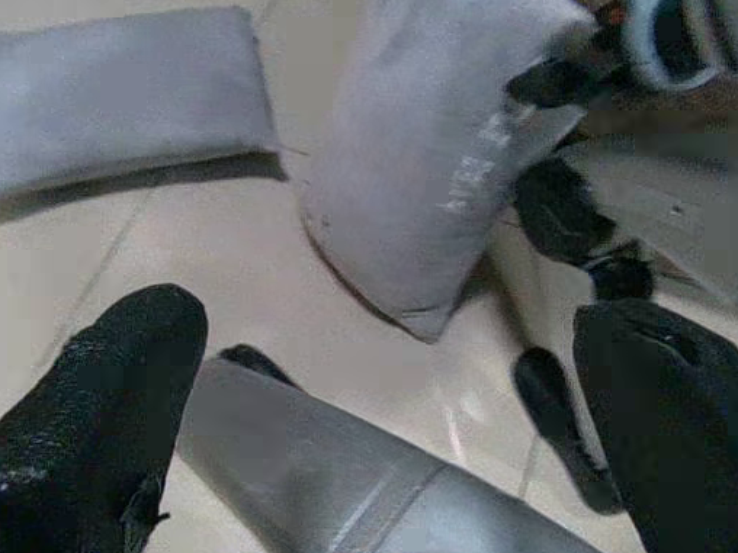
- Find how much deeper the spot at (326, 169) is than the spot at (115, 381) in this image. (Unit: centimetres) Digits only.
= 54.5
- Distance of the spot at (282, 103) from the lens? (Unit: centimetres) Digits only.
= 82.1
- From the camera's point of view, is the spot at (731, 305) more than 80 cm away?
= no
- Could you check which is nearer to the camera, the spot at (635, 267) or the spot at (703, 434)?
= spot at (703, 434)
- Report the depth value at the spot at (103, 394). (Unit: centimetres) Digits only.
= 6.6
